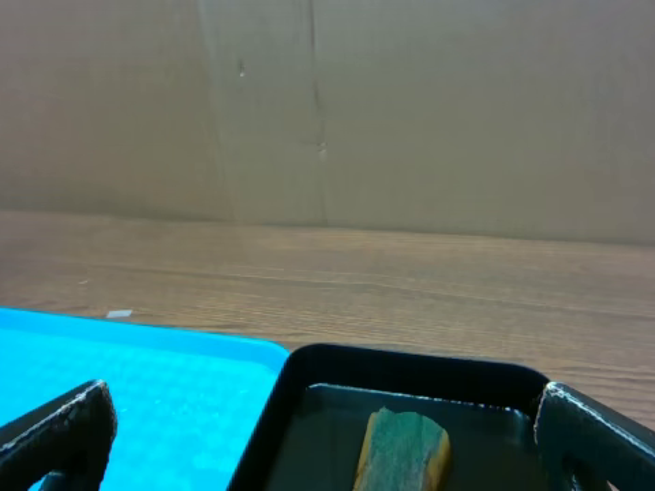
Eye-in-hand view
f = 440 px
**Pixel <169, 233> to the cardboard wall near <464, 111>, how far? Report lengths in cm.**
My estimate is 45.2 cm.

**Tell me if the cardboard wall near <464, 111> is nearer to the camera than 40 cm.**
No.

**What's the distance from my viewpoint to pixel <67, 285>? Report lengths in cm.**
That's 53.8 cm.

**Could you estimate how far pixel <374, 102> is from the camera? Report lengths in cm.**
Close to 56.3 cm.

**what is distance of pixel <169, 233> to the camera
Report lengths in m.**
Estimated at 0.671 m.

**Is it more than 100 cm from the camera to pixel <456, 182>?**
No.

